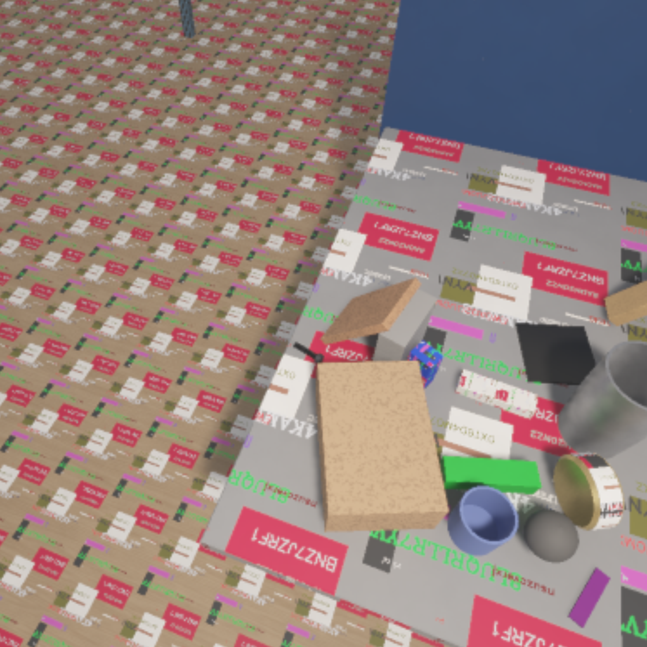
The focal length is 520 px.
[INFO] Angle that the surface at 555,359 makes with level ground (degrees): 0
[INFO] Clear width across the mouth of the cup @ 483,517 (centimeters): 5.7
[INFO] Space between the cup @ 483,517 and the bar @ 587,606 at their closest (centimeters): 9.5
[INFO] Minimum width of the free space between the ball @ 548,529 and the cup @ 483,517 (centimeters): 2.0
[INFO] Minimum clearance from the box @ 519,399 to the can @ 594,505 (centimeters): 7.3
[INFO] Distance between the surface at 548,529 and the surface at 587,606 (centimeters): 9.5
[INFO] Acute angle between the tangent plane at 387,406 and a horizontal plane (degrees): 0
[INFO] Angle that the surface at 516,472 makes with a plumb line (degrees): 90
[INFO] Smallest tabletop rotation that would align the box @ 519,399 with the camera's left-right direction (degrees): 21
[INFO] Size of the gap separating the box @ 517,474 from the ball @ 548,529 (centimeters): 2.8
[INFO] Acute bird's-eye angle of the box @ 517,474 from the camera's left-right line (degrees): 2
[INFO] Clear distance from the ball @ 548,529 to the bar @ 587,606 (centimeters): 3.6
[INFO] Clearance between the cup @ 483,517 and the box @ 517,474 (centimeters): 1.6
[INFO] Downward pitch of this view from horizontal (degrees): 54
